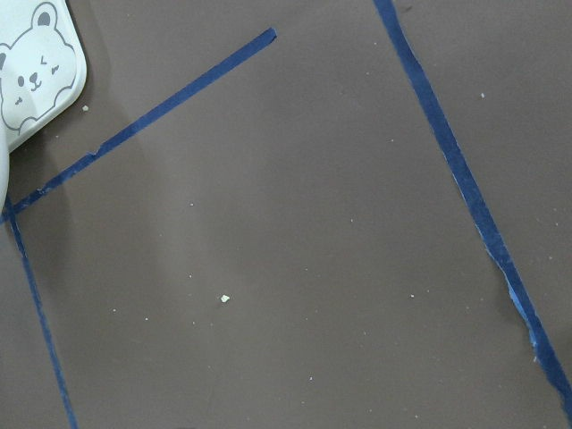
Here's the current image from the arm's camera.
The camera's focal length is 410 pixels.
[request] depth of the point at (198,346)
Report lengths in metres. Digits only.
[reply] 0.326
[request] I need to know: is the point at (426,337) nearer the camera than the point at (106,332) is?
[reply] yes
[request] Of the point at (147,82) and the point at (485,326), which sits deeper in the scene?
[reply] point at (147,82)
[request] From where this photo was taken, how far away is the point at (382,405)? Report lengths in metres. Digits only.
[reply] 0.269
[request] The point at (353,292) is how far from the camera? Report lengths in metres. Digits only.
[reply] 0.275
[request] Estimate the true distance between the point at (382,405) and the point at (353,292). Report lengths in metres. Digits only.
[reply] 0.075
